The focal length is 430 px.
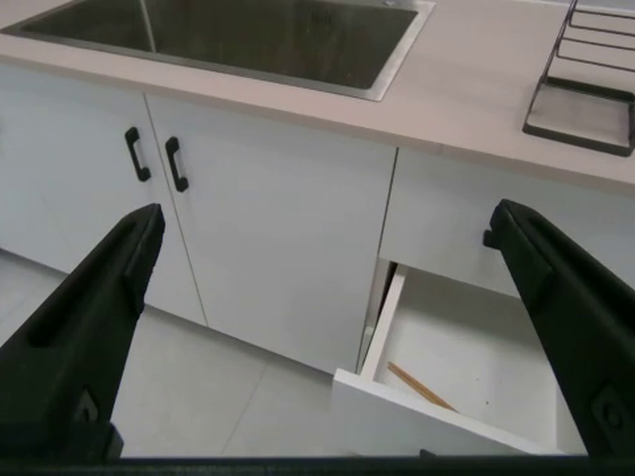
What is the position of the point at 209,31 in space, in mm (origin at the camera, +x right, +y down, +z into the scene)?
(-248, -474, 976)

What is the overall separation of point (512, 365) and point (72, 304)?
0.801 m

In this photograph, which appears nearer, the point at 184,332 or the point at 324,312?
the point at 324,312

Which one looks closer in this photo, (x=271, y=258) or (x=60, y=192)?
(x=271, y=258)

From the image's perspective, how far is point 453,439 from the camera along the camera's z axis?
53.8 centimetres

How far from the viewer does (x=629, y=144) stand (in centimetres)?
50.2

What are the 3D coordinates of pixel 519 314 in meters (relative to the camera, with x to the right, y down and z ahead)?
(0.374, 0.142, 0.812)

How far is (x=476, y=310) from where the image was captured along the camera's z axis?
2.699 ft

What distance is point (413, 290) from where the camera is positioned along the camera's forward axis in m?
0.842

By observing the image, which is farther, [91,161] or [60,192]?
[60,192]

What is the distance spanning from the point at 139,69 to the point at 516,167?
53.2 cm

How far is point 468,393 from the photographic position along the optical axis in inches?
28.46

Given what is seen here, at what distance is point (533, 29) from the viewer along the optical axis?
764mm

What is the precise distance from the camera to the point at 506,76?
0.633 metres

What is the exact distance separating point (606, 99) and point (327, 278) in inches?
18.89

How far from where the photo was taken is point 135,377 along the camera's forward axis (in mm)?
1042

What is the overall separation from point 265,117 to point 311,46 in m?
0.405
